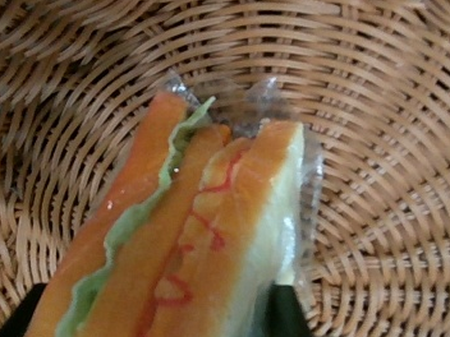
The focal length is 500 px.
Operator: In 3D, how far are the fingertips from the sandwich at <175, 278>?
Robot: 4.6cm
